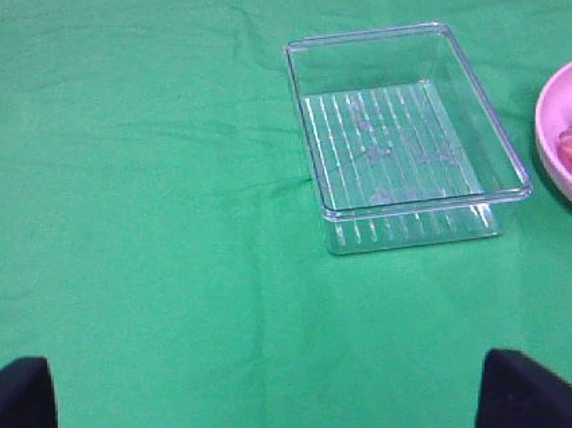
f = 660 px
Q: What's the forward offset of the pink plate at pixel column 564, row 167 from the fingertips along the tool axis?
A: approx. 364 millimeters
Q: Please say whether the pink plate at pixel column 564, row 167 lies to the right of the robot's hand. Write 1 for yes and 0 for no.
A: 1
